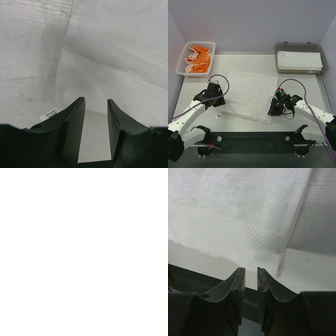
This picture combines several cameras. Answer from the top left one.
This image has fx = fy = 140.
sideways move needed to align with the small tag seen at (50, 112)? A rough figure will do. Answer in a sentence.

The off-center distance of the small tag seen at (50, 112) from the gripper centerline is 7 centimetres left.

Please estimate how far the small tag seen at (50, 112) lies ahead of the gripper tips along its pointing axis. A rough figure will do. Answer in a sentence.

Counting only the direction the gripper points, the small tag seen at (50, 112) is ahead of the jaw tips by 2 centimetres.

